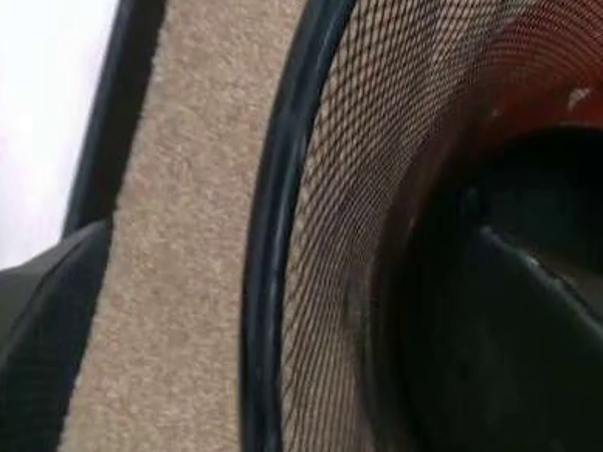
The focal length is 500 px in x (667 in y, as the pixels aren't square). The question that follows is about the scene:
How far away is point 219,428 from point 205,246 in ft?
0.337

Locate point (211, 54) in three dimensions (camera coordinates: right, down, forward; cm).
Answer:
(-7.0, -9.9, 39.1)

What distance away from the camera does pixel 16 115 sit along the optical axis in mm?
286

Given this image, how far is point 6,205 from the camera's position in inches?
11.53

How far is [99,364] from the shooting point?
38.6 centimetres

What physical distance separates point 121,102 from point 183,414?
0.183 meters

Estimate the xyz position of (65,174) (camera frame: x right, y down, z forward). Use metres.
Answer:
(-0.162, -0.027, 0.335)

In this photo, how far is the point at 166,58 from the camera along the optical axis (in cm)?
39.5

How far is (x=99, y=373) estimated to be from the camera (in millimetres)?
385

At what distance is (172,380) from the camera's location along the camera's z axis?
1.242 ft

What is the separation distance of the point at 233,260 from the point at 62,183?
12.8cm

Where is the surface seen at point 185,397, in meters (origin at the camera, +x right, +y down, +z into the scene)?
(-0.089, 0.098, 0.375)

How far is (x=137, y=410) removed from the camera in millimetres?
381

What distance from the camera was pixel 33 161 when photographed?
1.004 ft

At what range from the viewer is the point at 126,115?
1.238ft
